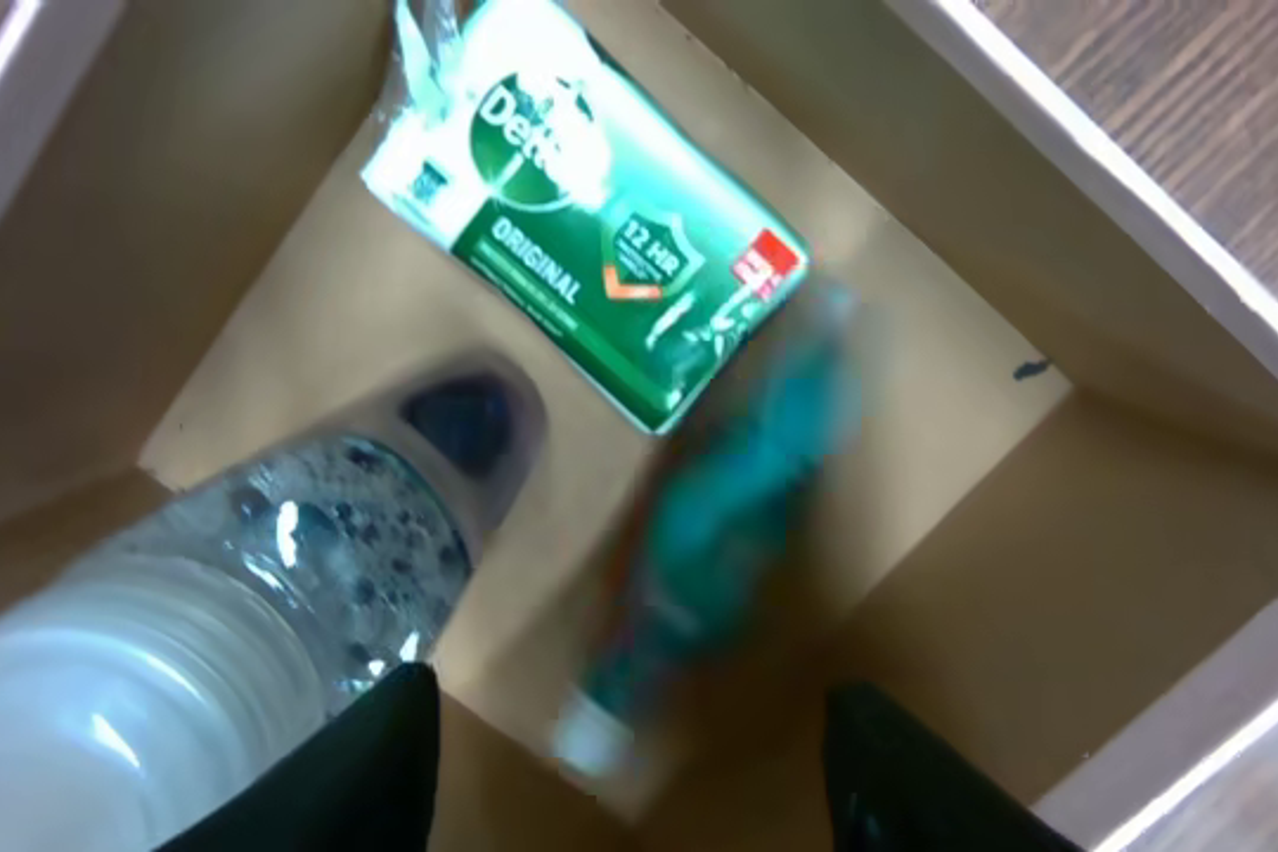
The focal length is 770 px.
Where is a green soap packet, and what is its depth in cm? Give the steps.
Position in the image: (576, 214)
Opposite edges: (425, 62), (739, 343)
Size in pixels = sqrt((739 - 425)**2 + (343 - 62)**2) = 421 px
Actual size ~ 8.9 cm
Depth = focal length * actual size / size in pixels = 770 * 8.9 / 421 = 16.3 cm
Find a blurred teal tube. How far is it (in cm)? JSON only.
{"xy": [732, 512], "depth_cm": 21.1}
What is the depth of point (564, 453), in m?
0.209
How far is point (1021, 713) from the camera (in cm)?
14.1
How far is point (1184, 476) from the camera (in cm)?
14.5
